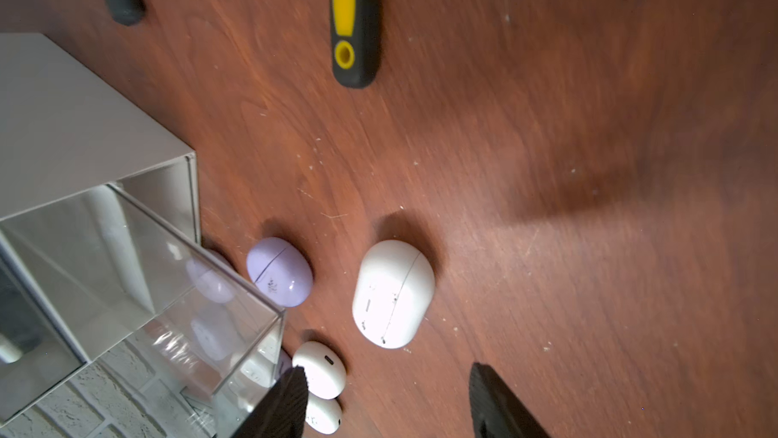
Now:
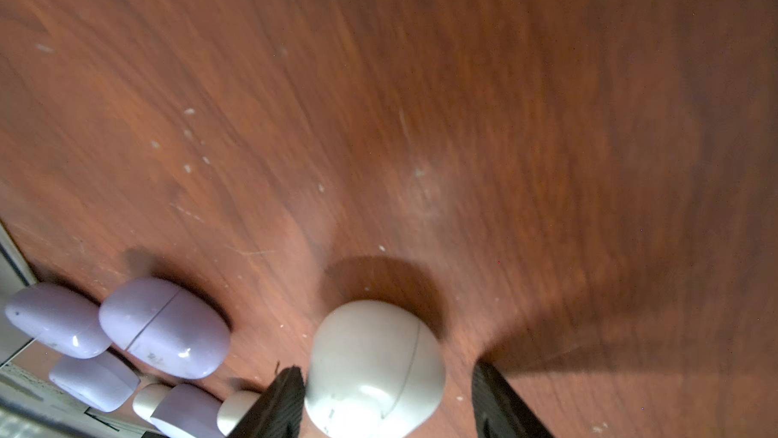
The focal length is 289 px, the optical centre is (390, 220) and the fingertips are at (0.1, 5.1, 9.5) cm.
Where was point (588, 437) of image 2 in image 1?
[543, 359]
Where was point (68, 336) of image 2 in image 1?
[216, 282]
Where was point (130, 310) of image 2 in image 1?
[264, 252]
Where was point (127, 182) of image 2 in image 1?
[278, 177]
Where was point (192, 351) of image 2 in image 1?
[293, 281]
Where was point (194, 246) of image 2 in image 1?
[304, 215]
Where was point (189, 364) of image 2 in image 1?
[289, 295]
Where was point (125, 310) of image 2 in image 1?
[261, 251]
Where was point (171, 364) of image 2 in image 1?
[279, 293]
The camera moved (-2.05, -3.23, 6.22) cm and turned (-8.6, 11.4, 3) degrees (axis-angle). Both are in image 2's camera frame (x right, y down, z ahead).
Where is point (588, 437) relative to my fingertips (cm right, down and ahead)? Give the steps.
Match in image 1: (543, 359)
Lens distortion: small
Without the rotation = (543, 359) rotated by (8.6, -11.4, -3) degrees = (475, 295)
Shift in y = 295 - 437 = -142 px
Pixels from centre = 295 - 220 = 75 px
Depth = (focal length × move down - pixels from centre × move ahead) / shift = (289 × (-3.23) - 75 × 6.22) / (-142) = (-933.47 - 466.5) / (-142) = -1399.97 / (-142) = 9.9 cm
Right of the camera ≈ 6.8 cm
Down from the camera ≈ 6.9 cm
From the fingertips = (right, down, depth) - fingertips = (6.8, 6.9, 9.9) - (0.1, 5.1, 9.5) = (6.7, 1.8, 0.4) cm
Between the fingers? no
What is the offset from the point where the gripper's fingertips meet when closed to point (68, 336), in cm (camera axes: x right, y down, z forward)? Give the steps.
Match in image 1: (216, 282)
Lens distortion: small
Without the rotation = (216, 282) rotated by (8.6, -11.4, -3) degrees = (135, 255)
Shift in y = 255 - 336 = -81 px
Pixels from centre = 255 - 220 = 35 px
Depth = (focal length × move down - pixels from centre × move ahead) / shift = (289 × (-3.23) - 35 × 6.22) / (-81) = (-933.47 - 217.7) / (-81) = -1151.17 / (-81) = 14.2 cm
Right of the camera ≈ -15.8 cm
Down from the camera ≈ 5.4 cm
From the fingertips = (right, down, depth) - fingertips = (-15.8, 5.4, 14.2) - (0.1, 5.1, 9.5) = (-15.9, 0.3, 4.7) cm
Between the fingers? no
